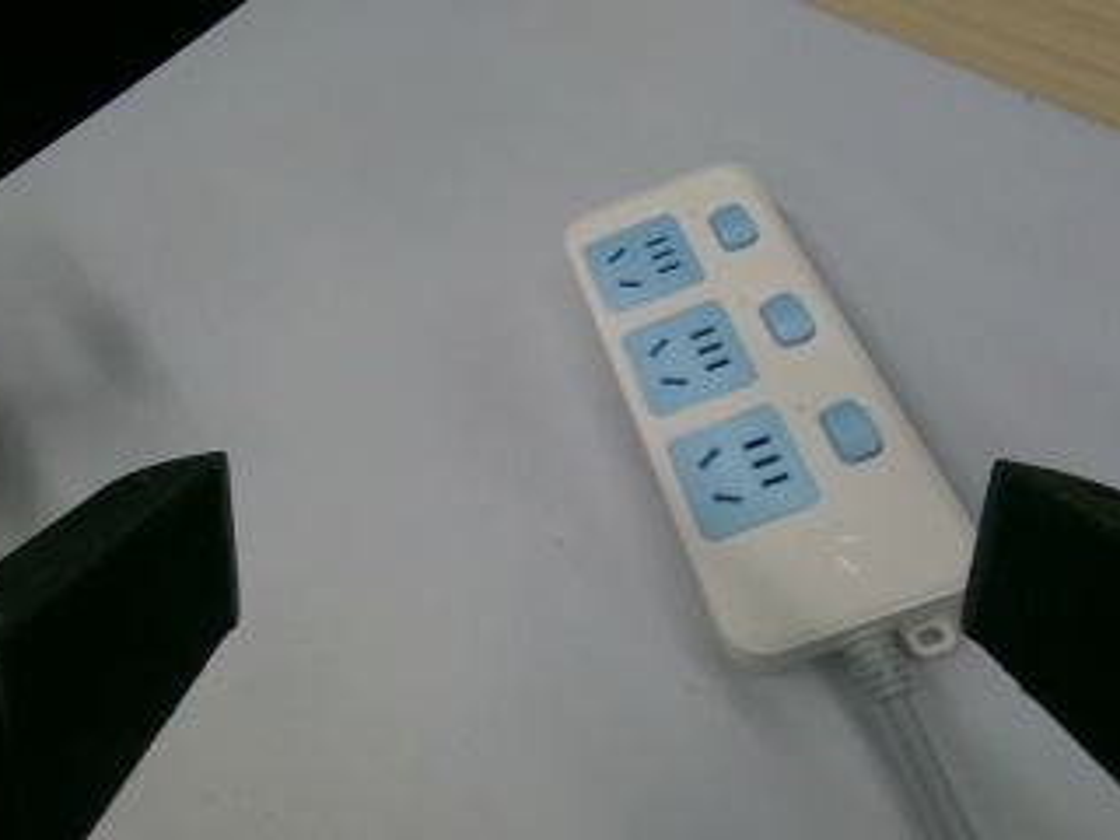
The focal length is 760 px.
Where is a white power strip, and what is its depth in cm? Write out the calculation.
Position in the image: (761, 421)
Edge pixels: (659, 475), (880, 386)
Size in pixels = √((880 - 659)² + (475 - 386)²) = 238 px
True size ≈ 6.8 cm
Depth = focal length · true size / size in pixels = 760 · 6.8 / 238 = 21.7 cm
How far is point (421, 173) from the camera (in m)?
0.357
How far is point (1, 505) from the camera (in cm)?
33.1
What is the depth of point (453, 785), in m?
0.227
